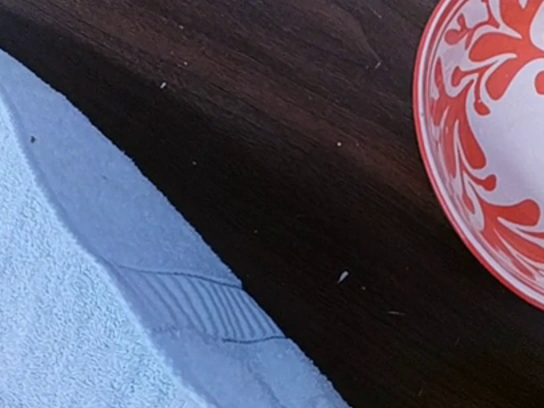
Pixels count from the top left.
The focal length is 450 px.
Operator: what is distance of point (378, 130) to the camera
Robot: 0.167 meters
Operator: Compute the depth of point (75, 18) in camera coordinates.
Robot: 0.196 meters
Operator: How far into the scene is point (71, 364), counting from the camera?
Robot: 0.170 meters
